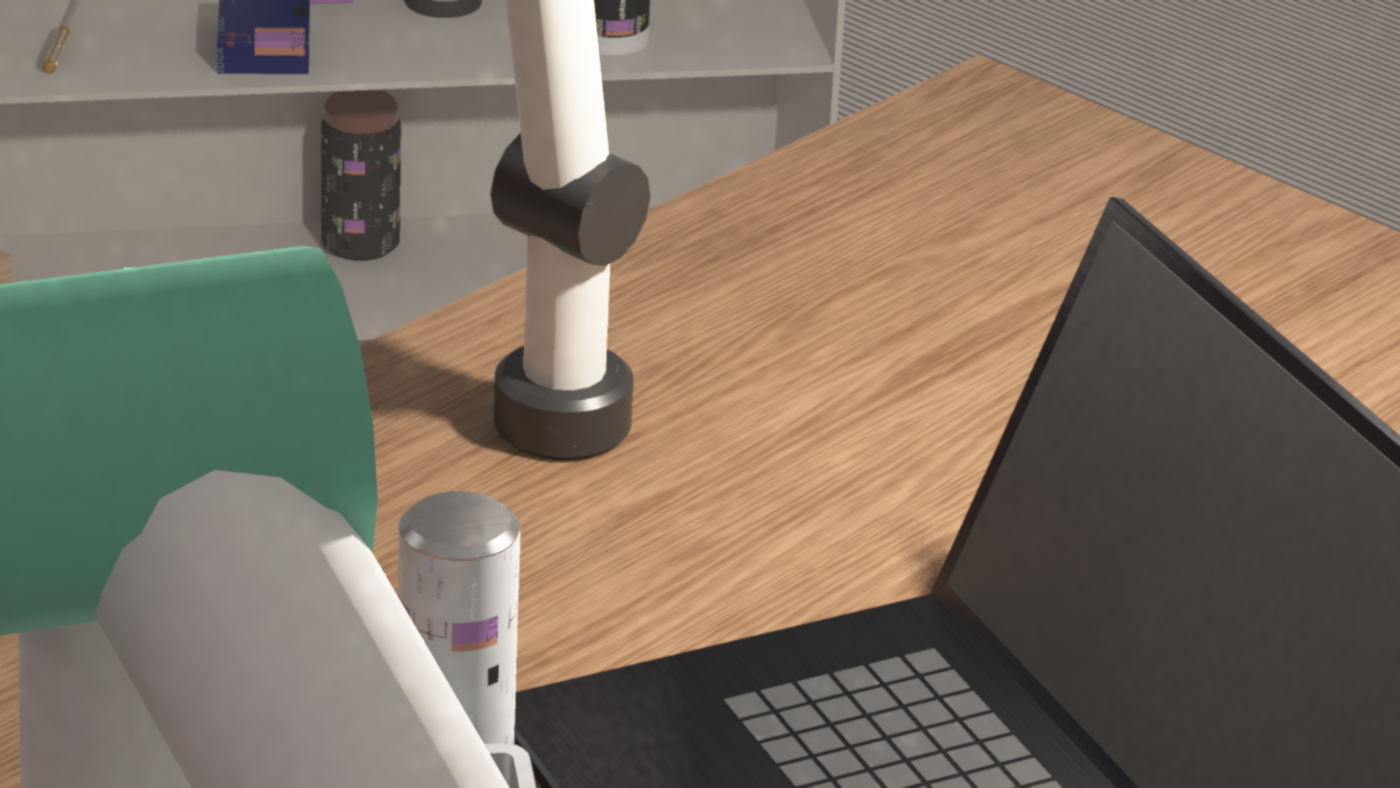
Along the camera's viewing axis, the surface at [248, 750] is 1.15 m out.
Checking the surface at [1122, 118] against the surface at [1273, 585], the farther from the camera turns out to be the surface at [1122, 118].
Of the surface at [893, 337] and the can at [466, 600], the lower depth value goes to the can at [466, 600].
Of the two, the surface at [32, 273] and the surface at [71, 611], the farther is the surface at [32, 273].
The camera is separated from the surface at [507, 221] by 2.06 m.
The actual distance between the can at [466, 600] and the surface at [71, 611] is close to 0.61 m.
